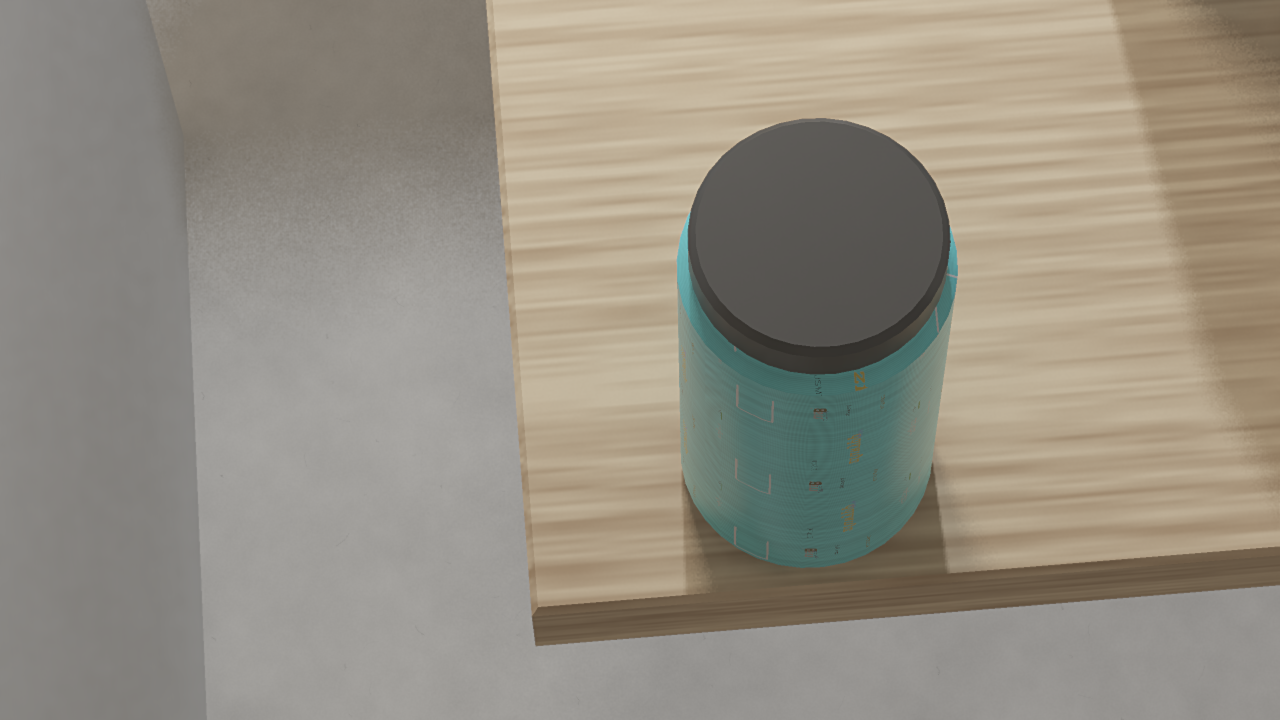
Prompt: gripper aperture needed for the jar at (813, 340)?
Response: 6.9 cm

